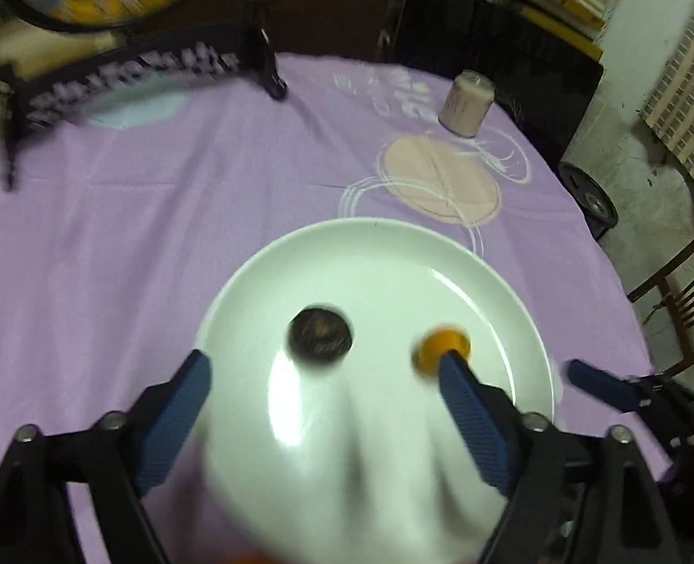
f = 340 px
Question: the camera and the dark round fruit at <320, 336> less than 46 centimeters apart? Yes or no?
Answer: Yes.

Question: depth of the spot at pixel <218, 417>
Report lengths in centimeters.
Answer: 16.7 centimeters.

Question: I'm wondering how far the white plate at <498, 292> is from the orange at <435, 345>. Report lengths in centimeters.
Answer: 8.7 centimeters.

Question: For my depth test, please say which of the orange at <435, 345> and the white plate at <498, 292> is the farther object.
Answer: The white plate.

